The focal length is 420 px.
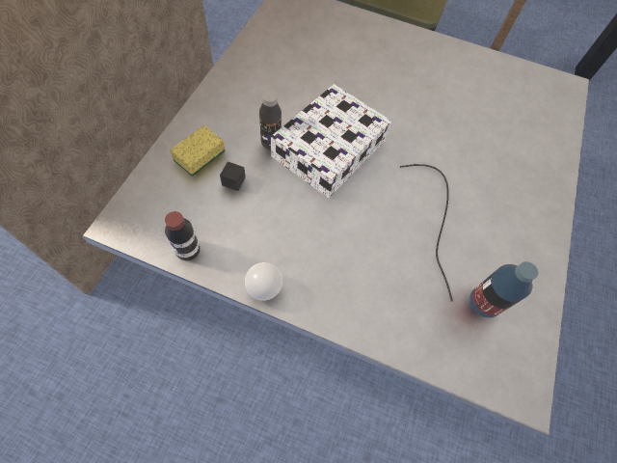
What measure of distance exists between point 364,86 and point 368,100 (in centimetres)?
4.9

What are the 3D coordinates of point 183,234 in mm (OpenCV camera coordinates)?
(-213, 6, 708)

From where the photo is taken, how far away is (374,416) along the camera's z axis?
125.9cm

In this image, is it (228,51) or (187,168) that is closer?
(187,168)

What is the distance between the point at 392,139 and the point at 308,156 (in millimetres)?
235

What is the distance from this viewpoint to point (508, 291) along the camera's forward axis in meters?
0.671

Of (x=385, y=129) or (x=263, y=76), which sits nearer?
(x=385, y=129)

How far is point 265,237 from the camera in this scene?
0.815 m

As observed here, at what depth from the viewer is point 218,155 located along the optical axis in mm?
898

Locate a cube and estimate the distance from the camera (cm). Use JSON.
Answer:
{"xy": [232, 176], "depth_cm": 83.4}

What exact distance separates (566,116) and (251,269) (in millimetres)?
865

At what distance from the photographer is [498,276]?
684mm

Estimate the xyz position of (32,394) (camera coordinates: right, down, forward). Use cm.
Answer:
(-81.8, 48.1, 123.1)

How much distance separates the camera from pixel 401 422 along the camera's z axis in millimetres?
1256

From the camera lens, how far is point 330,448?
47.72 inches

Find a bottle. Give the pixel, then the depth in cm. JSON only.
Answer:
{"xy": [269, 118], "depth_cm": 83.4}

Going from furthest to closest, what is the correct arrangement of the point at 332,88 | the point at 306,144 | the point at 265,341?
the point at 265,341 > the point at 332,88 > the point at 306,144

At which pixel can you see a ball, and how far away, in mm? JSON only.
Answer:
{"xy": [263, 281], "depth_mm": 704}

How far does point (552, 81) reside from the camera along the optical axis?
1.078 metres

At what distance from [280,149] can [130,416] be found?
0.919 m
